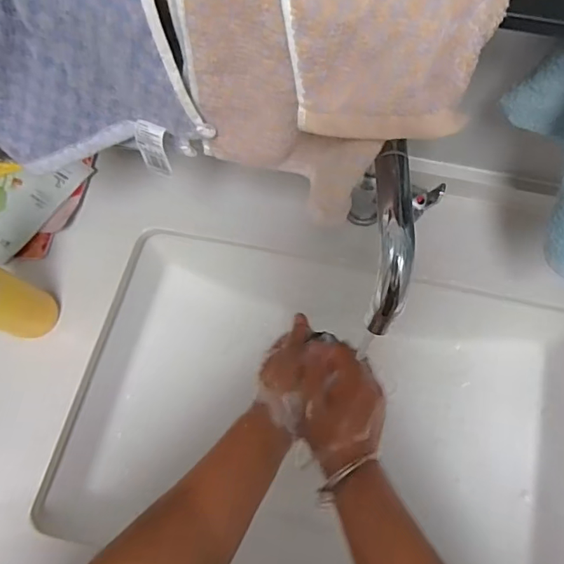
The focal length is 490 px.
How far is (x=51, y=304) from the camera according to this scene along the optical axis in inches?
21.09

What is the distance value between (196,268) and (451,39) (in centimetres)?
49.0

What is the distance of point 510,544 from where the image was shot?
0.525m

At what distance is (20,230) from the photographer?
0.582 metres

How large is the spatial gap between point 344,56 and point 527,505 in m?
0.516

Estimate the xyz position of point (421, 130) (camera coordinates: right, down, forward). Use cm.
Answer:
(7.5, -8.1, 25.2)

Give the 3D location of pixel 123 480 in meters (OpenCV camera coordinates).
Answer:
(-0.192, 0.240, 0.621)

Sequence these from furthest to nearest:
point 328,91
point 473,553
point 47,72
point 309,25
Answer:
point 473,553 → point 47,72 → point 328,91 → point 309,25

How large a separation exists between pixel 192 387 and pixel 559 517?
0.455 metres

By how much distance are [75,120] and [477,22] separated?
0.286 meters

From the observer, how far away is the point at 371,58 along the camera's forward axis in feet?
0.819

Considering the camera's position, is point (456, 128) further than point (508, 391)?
No

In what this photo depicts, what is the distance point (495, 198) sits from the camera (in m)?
0.534

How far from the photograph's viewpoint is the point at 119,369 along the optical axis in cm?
60.3

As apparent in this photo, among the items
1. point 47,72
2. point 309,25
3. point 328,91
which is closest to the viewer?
point 309,25

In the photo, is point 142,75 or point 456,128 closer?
point 456,128

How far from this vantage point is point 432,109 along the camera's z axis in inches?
9.53

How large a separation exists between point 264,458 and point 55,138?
0.300 metres

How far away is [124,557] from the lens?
13.15 inches

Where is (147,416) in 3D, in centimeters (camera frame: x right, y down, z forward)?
(-16.9, 16.9, 64.0)

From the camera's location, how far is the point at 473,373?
60.9cm

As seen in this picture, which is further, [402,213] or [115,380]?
[115,380]

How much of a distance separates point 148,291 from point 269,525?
12.64 inches
